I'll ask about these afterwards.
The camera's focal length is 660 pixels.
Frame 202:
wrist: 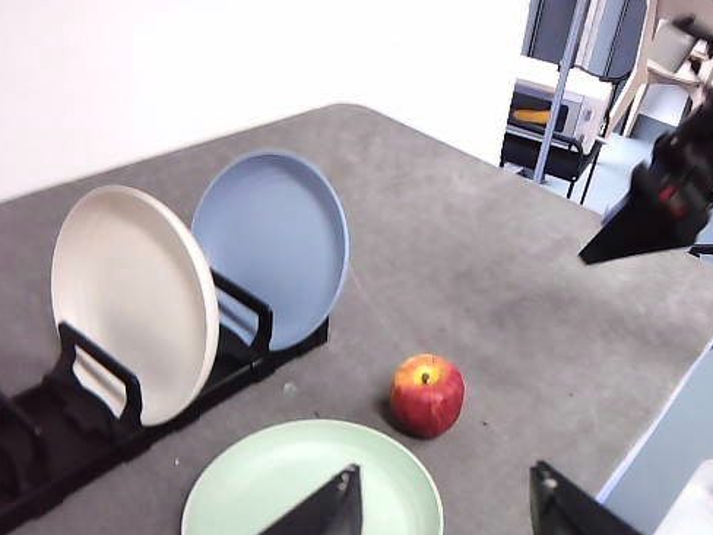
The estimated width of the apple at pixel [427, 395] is 69 mm.
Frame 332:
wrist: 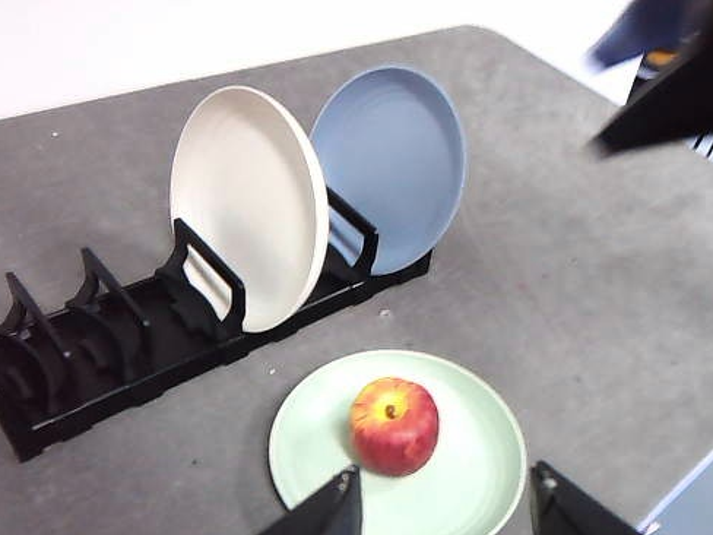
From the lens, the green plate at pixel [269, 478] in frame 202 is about 571 mm away.
